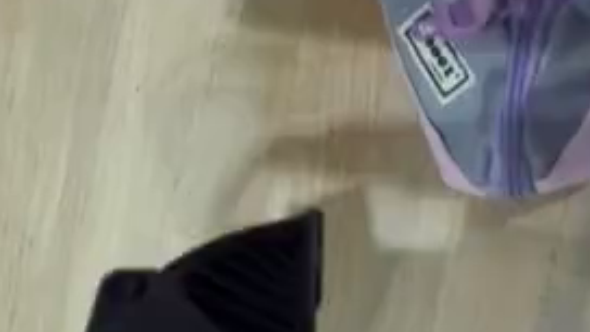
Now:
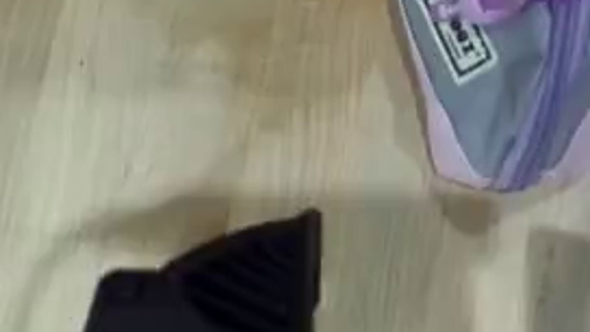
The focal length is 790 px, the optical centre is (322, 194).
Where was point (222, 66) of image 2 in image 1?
[255, 88]
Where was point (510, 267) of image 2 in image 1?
[516, 269]
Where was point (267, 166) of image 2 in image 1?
[295, 177]
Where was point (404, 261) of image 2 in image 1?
[417, 262]
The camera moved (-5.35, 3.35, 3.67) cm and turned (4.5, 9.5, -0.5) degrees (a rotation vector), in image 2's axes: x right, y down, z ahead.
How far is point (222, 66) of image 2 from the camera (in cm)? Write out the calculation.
Same point in image 1: (255, 88)
Lens distortion: small
Corrected for the turn = (255, 88) rotated by (-4.5, -9.5, 0.5) degrees = (122, 148)
Parallax in x = 122 - 222 = -100 px
Pixels from centre = 122 - 322 = -200 px
Depth = (focal length * move right - pixels from centre * move ahead) / parallax = (790 * (-5.35) - (-200) * 3.67) / (-100) = (-4226.5 - (-734)) / (-100) = -3492.5 / (-100) = 34.9 cm
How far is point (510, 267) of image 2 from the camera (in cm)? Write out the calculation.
Same point in image 1: (516, 269)
Lens distortion: small
Corrected for the turn = (516, 269) rotated by (-4.5, -9.5, 0.5) degrees = (382, 331)
Parallax in x = 382 - 510 = -128 px
Pixels from centre = 382 - 322 = 60 px
Depth = (focal length * move right - pixels from centre * move ahead) / parallax = (790 * (-5.35) - 60 * 3.67) / (-128) = (-4226.5 - 220.2) / (-128) = -4446.7 / (-128) = 34.7 cm
